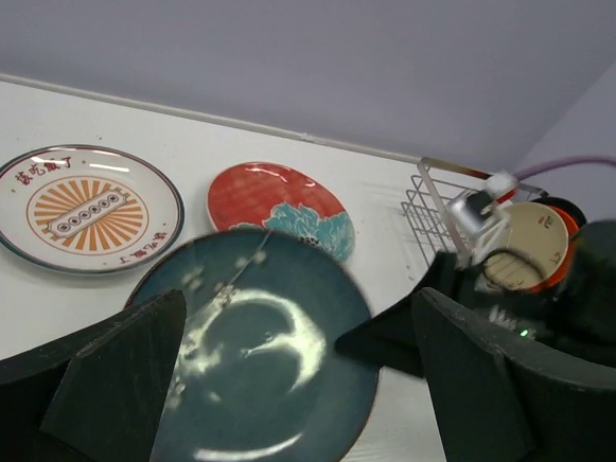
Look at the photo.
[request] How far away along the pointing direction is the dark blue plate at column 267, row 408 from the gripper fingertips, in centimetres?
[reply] 2.7
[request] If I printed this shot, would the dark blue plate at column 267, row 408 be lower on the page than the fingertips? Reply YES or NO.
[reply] YES
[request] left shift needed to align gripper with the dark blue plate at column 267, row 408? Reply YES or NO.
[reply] YES
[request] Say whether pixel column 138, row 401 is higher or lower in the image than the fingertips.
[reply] lower
